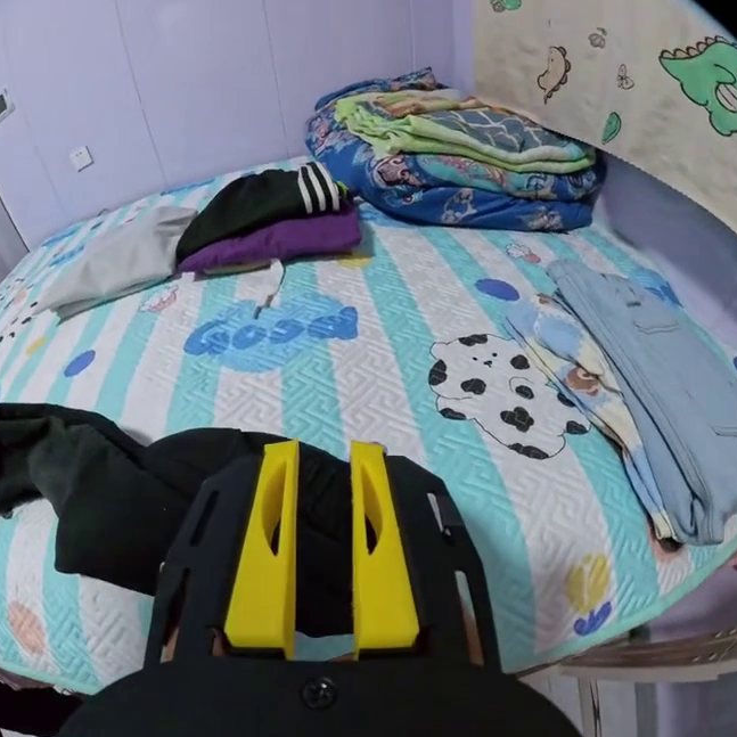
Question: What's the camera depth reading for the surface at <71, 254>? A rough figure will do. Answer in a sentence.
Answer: Seen from the camera, the surface at <71, 254> lies at a depth of 36 inches.

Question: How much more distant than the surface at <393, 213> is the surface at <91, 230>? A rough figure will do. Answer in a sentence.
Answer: The surface at <91, 230> sits deeper in the scene than the surface at <393, 213>, by 13 inches.

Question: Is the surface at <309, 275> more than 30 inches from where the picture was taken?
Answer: No

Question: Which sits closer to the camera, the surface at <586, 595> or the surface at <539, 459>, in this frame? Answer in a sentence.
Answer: Weighing the surface at <586, 595> against the surface at <539, 459> for camera distance, the nearer is the surface at <586, 595>.

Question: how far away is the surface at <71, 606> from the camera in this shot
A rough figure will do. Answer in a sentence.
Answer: The photo places the surface at <71, 606> at a depth of 7 inches.

